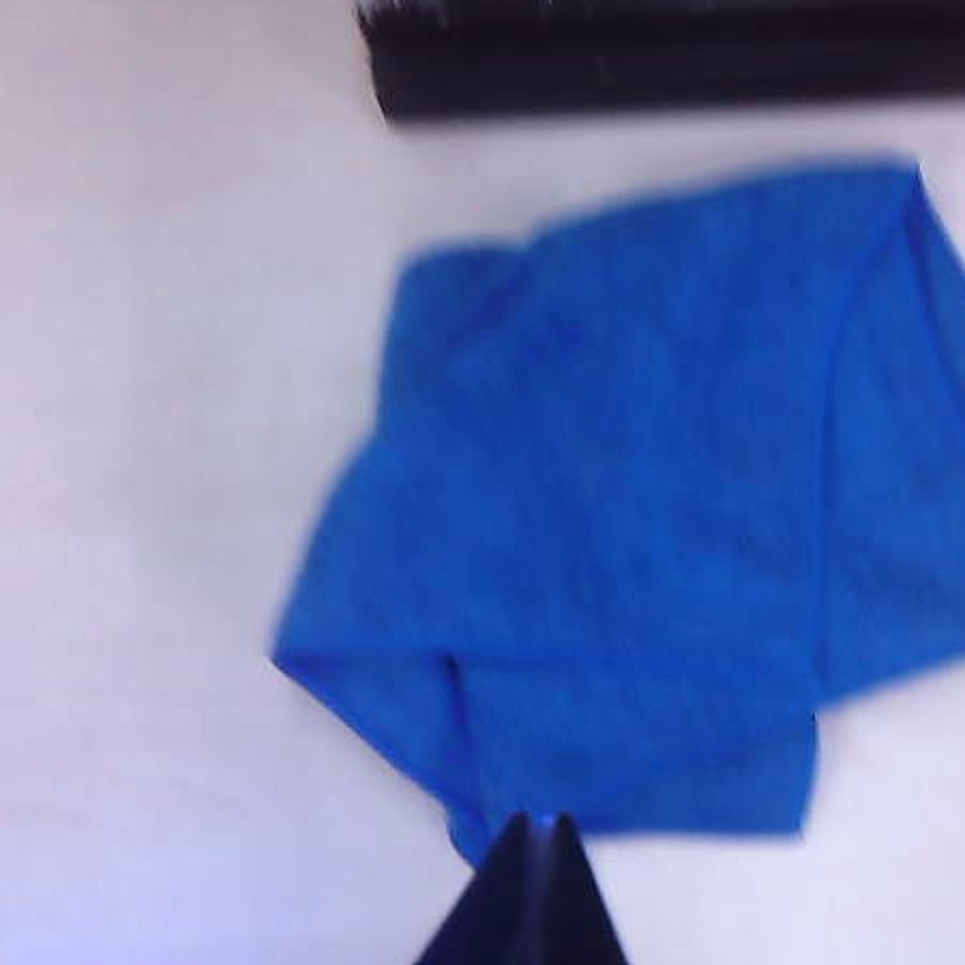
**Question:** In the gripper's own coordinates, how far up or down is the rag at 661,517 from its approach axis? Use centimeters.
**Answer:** It's 9.0 centimeters down in the gripper's frame.

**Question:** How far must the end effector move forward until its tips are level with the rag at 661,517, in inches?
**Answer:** 7.0 inches.

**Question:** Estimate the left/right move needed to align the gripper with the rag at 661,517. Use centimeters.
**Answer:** My estimate is 1.5 centimeters right.

